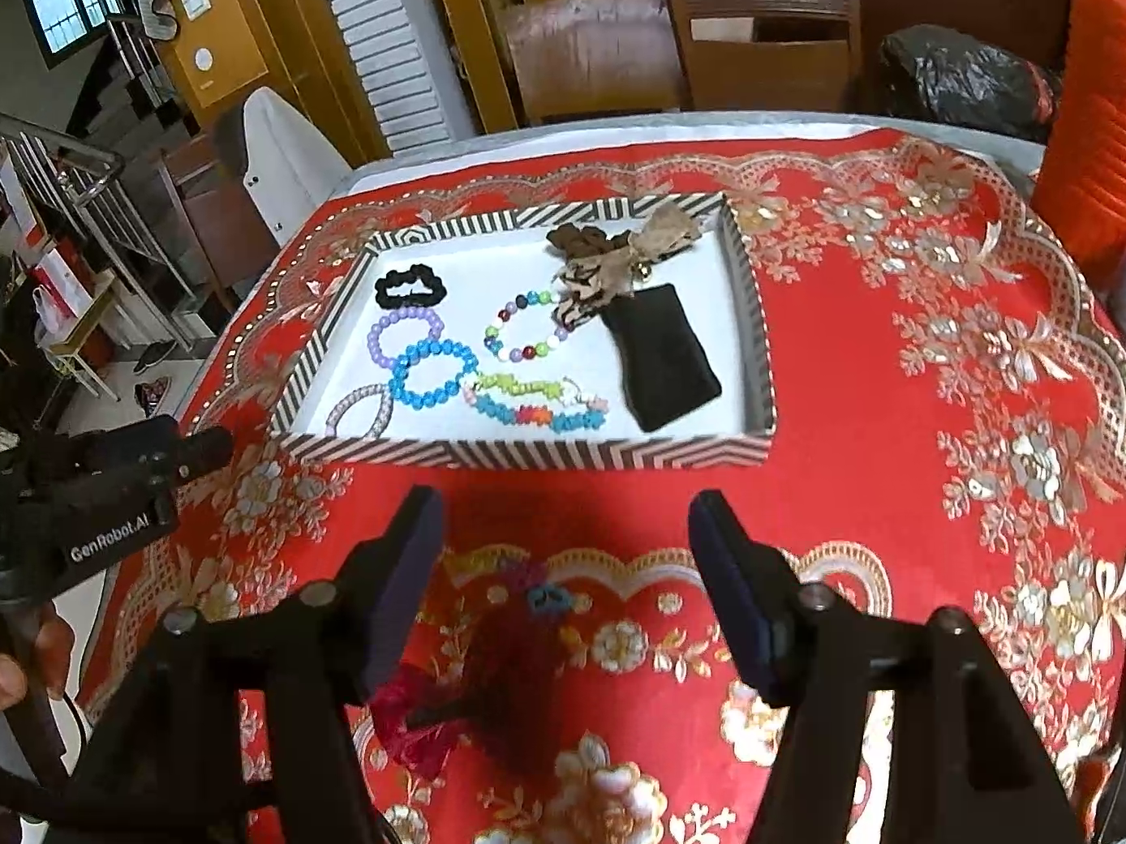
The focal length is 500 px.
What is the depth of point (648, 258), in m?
0.363
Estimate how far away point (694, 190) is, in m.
0.450
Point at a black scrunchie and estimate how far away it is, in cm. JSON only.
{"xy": [419, 273], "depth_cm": 42.7}
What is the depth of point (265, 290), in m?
0.510
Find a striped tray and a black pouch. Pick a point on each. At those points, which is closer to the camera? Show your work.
Striped tray: at (487, 259), depth ≈ 43.6 cm
Black pouch: at (672, 379), depth ≈ 27.6 cm
Comparison: 27.6 < 43.6
Answer: black pouch
